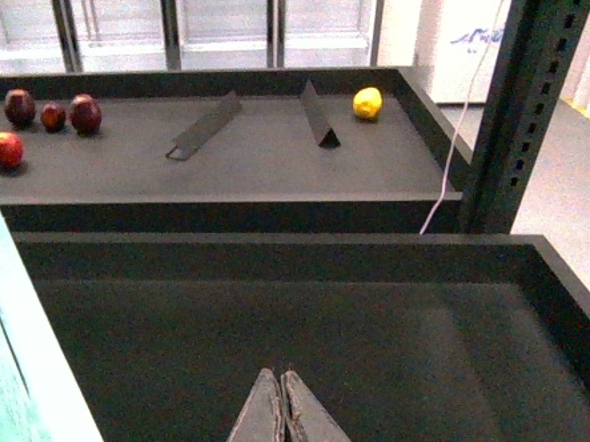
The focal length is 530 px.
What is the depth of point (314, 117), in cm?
125.3
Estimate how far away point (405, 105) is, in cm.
133.1
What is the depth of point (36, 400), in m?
0.214
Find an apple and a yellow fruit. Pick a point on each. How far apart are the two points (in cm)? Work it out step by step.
Apple: pixel (84, 112), depth ≈ 123.3 cm
Yellow fruit: pixel (369, 99), depth ≈ 126.4 cm
Offset across the image ≈ 67.3 cm
Depth offset = 126.4 − 123.3 = 3.1 cm
Straight-line distance = √(offset across the image² + depth offset²) = √(67.3² + 3.1²) = 67.4 cm
